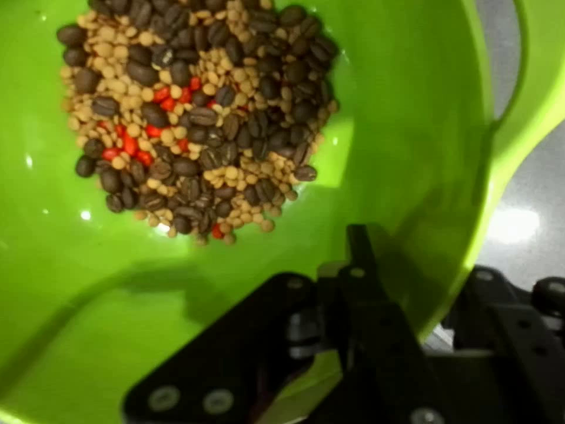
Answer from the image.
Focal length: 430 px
Depth estimate for the point at (391, 117), please. (Unit: cm) Round it. Digits only.
16
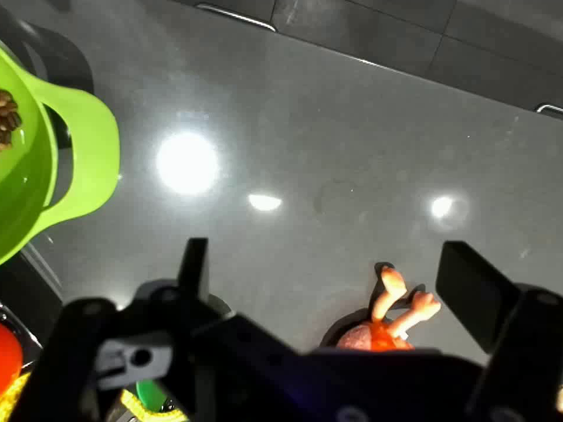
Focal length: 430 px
Depth estimate for the point at (170, 340), please. (Unit: cm) Round it. Digits only.
10
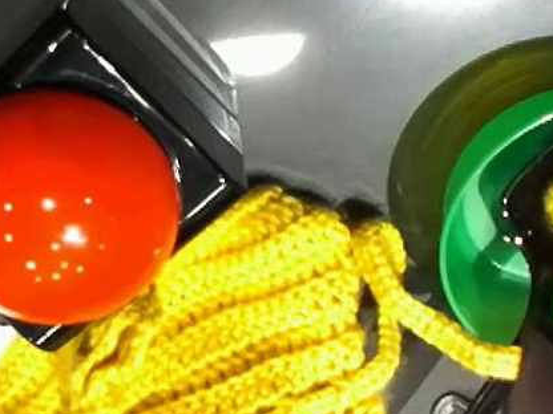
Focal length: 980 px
Depth estimate for the point at (335, 118), please. (Unit: cm) Round it. Digits only.
43
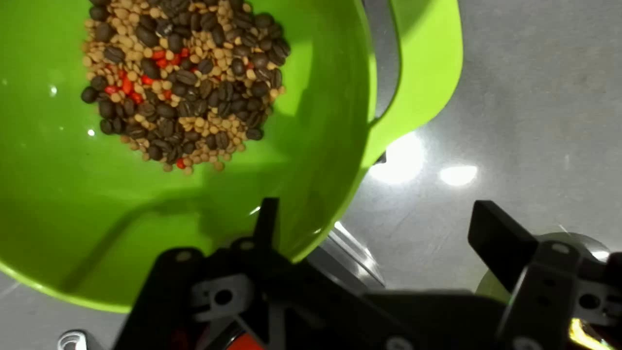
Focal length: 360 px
Depth estimate for the point at (390, 249), please. (Unit: cm) Round it. Digits only.
26
